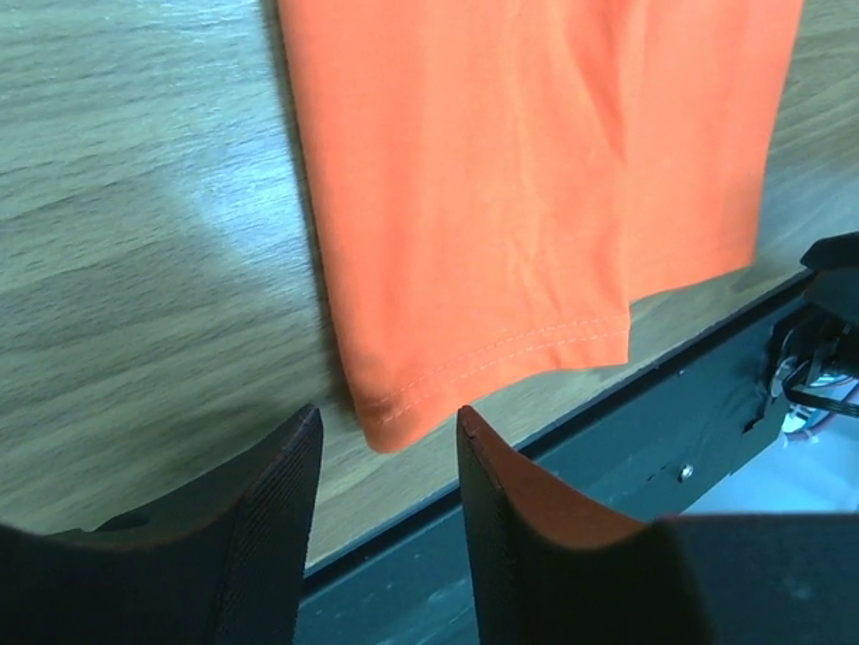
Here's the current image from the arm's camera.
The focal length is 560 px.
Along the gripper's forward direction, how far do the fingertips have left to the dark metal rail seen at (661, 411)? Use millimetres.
Approximately 80 millimetres.
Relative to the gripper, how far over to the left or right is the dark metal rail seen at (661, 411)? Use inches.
Roughly 5.5 inches to the right for the dark metal rail seen at (661, 411).
